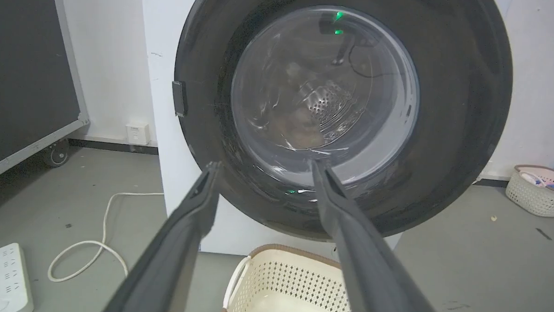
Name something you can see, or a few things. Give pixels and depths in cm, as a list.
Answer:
- cream laundry basket [289, 279]: 56.1 cm
- door [322, 93]: 45.9 cm

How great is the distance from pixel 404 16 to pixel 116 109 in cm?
116.5

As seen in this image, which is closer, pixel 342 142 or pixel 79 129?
pixel 342 142

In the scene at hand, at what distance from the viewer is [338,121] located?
1.584ft

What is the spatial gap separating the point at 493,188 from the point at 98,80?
1.995m

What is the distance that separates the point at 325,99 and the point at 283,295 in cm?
48.8

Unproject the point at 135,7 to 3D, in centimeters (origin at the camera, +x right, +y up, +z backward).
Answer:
(-54.5, 57.2, -82.3)

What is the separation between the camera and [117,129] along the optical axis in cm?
106.5

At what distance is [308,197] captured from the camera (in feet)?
1.571

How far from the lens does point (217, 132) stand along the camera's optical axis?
439 mm

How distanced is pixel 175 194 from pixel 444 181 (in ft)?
1.781

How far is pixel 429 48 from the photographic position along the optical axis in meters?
0.344

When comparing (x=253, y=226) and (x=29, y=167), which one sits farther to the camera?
(x=29, y=167)

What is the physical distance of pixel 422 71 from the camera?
365 millimetres

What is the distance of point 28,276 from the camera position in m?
0.533

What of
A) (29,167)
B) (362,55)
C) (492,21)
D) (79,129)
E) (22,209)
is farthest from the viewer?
(79,129)

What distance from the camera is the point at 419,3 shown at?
1.019ft

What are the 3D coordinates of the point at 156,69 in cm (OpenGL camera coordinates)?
(-22.0, 15.7, -40.1)
